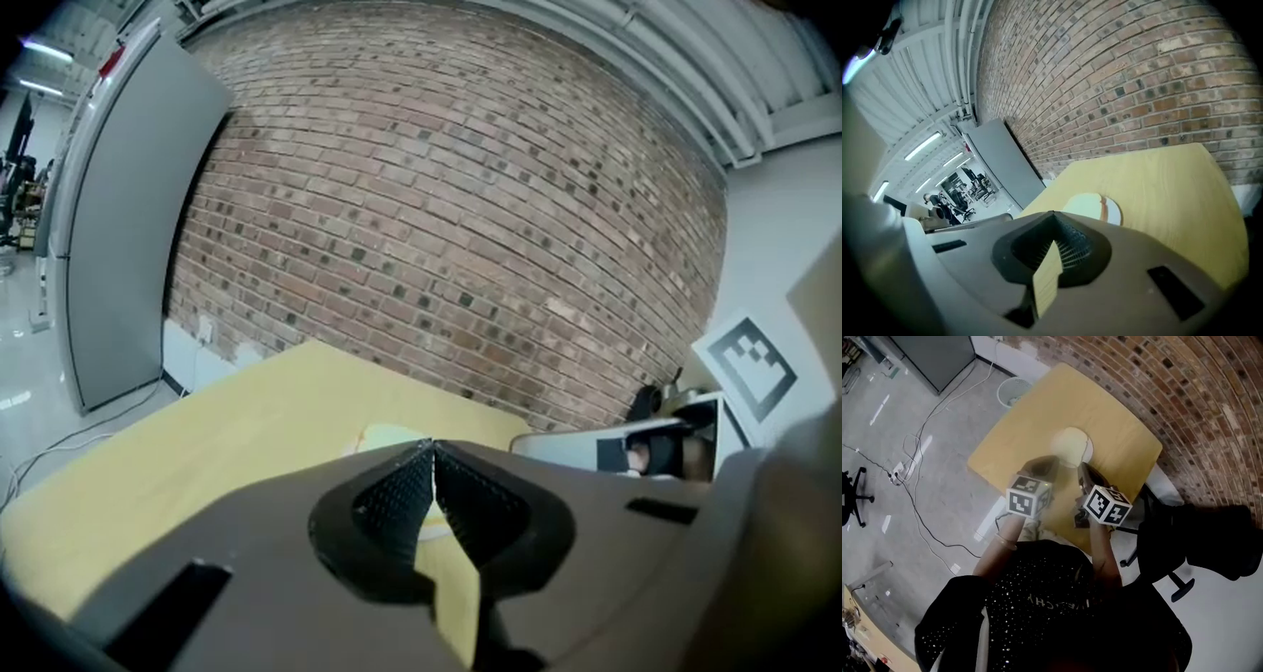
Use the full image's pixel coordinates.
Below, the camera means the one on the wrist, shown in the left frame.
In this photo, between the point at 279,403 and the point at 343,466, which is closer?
the point at 343,466

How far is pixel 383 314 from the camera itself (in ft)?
2.39

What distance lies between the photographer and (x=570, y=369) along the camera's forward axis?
0.73 m

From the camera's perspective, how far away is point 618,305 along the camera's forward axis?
2.171 ft

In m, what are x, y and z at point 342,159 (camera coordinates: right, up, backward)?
(-0.293, 0.636, -0.631)

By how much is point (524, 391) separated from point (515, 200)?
2.261 ft

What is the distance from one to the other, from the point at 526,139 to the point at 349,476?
1.00m

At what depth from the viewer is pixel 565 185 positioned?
23.24 inches

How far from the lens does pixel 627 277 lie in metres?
0.64

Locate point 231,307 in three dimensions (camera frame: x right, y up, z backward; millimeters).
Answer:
(-829, 120, -780)

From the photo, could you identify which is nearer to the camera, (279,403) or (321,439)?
(321,439)

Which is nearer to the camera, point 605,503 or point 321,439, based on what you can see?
point 605,503

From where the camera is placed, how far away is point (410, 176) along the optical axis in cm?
63.1

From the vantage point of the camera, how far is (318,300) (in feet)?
2.42

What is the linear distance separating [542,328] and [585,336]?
19.3cm

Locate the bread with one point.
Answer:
(389,437)

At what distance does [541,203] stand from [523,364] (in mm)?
584

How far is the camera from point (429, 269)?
2.260ft
